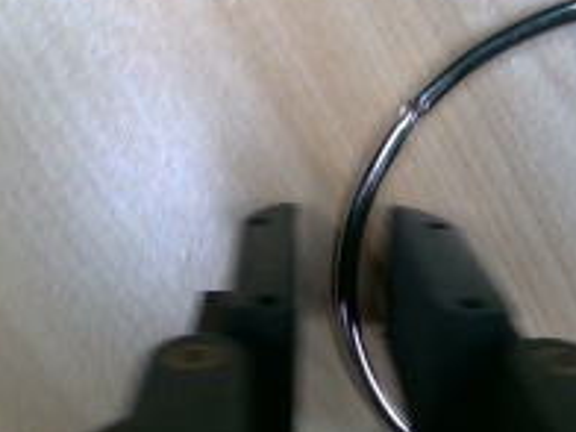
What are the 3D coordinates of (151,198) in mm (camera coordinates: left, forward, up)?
(23, 110, 3)

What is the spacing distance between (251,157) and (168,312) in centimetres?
3.2

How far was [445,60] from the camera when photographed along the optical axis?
0.102 metres

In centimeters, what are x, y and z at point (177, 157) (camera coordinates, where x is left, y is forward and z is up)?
(1.8, 10.8, 1.0)

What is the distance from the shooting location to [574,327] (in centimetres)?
11.3

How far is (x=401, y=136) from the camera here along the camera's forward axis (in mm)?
105

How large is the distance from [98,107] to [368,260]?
5.2 cm

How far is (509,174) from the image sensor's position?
106 millimetres

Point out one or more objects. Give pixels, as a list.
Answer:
- steel key ring [374,163]

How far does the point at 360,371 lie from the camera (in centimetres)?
11.5

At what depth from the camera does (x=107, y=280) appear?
0.114 m

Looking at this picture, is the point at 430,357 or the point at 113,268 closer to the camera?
the point at 430,357

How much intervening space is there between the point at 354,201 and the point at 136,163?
0.122 feet

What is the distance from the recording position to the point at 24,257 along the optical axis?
0.372 feet

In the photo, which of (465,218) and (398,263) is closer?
(398,263)

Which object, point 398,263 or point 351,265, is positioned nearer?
point 398,263

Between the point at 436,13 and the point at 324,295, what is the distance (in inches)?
1.97

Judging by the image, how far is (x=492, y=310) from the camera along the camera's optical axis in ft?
0.233
